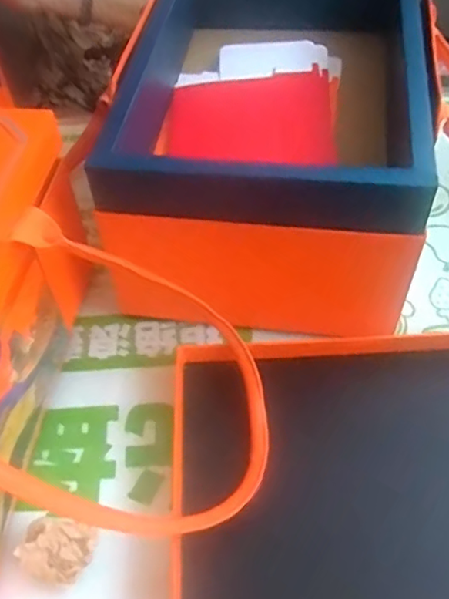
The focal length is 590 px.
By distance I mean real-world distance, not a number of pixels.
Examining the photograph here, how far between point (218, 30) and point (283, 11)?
76 mm

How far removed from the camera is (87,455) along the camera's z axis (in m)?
0.444

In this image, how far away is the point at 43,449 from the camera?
446mm

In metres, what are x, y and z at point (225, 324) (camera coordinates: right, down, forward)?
(0.000, 0.020, 0.455)

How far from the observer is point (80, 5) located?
2.400 feet

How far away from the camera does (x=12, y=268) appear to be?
0.380 meters

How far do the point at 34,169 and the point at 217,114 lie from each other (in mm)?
207

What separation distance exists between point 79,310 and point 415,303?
0.297 meters

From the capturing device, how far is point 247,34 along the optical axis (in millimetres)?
612

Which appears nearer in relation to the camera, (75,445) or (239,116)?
(75,445)

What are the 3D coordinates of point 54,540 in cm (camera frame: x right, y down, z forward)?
(-11.1, 15.7, 38.3)

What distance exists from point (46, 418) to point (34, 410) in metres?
0.024

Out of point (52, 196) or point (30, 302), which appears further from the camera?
point (52, 196)

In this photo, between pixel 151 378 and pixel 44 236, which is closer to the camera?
pixel 44 236

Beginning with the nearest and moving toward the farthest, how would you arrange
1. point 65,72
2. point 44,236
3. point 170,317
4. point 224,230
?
point 44,236 < point 224,230 < point 170,317 < point 65,72

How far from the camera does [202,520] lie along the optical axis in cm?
37.2

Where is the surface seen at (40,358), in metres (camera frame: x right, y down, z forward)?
(-0.138, 0.045, 0.442)

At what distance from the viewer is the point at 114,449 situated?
0.447 metres

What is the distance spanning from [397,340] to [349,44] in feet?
1.143

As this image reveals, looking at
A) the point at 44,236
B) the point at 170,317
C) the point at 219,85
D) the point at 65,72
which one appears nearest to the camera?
the point at 44,236

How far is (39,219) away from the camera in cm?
38.4

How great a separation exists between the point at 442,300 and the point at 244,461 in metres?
0.234

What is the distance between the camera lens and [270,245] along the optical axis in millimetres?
449
